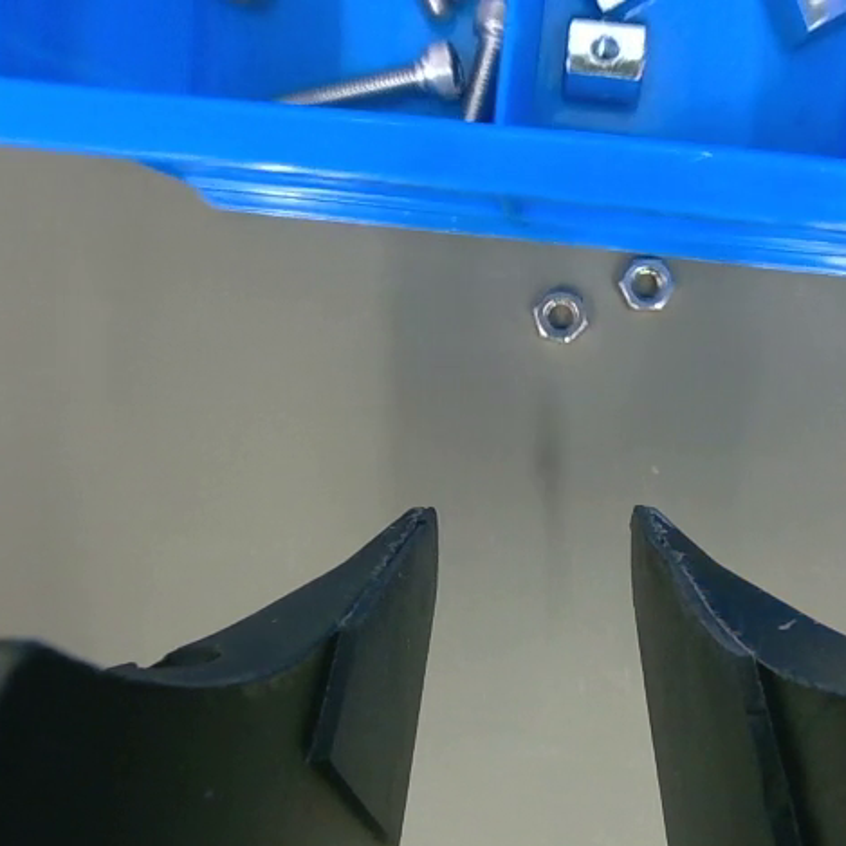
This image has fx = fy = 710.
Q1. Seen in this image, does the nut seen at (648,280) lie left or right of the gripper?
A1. right

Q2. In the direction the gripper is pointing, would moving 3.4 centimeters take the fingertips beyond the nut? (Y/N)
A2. N

